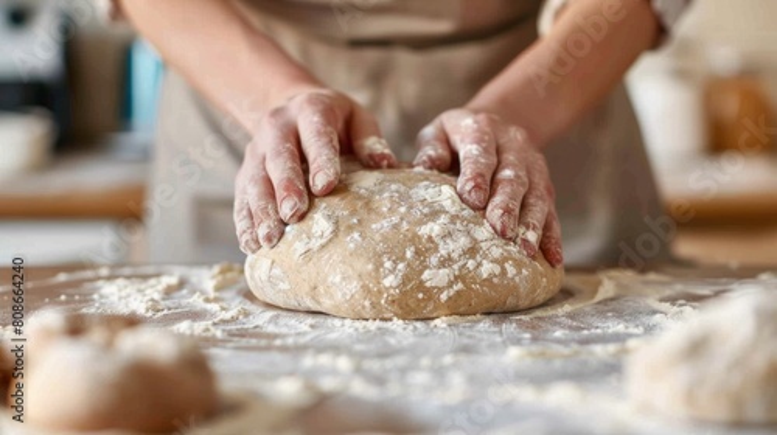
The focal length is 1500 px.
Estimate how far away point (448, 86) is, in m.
1.27
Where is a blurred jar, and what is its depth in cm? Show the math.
Location: (737, 106)
Edges: (720, 47), (749, 153)
Apparent size = √((749 - 720)² + (153 - 47)²) = 110 px
True size ≈ 16.5 cm
Depth = focal length × true size / apparent size = 1500 × 16.5 / 110 = 225.0 cm
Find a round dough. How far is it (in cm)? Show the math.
Location: (398, 254)
Edges: (249, 257), (563, 272)
Apparent size = √((563 - 249)² + (272 - 257)²) = 314 px
True size ≈ 20.4 cm
Depth = focal length × true size / apparent size = 1500 × 20.4 / 314 = 97.5 cm
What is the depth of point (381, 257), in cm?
96.1
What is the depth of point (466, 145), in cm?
102.8
